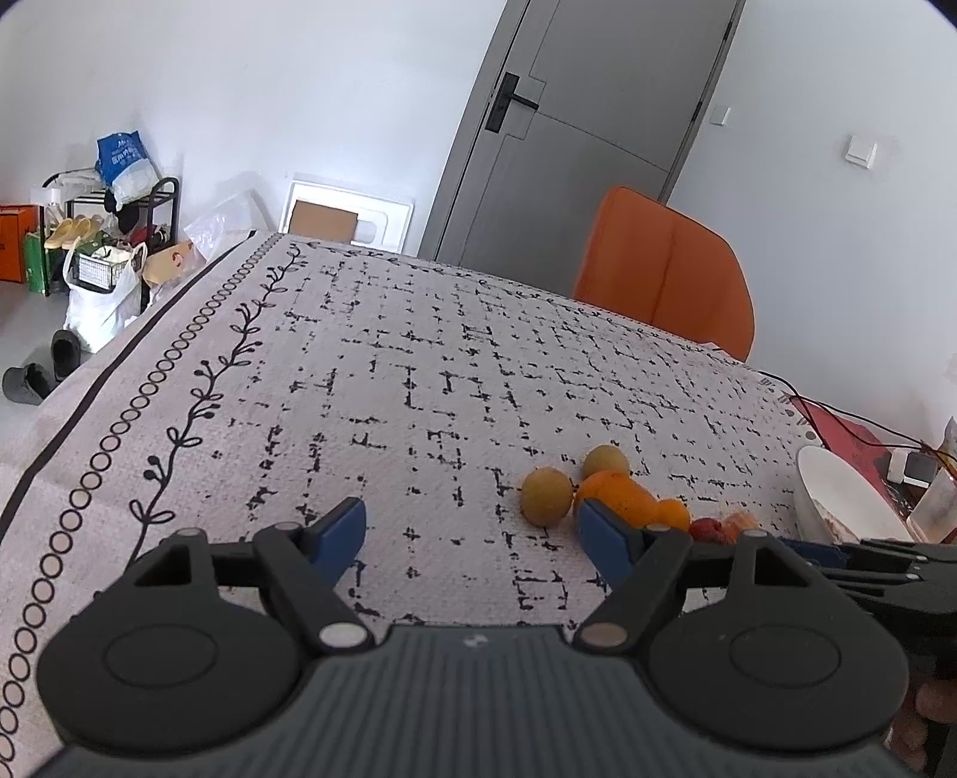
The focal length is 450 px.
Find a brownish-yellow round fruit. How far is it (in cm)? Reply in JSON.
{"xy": [546, 490], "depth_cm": 20.0}
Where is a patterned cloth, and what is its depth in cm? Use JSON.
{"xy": [304, 376], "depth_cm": 23.5}
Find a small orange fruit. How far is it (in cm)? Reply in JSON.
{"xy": [673, 511], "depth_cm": 21.4}
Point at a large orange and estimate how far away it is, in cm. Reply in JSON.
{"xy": [616, 490], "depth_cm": 19.3}
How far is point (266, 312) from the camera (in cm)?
27.5
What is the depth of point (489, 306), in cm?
40.0
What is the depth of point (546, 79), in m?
1.279
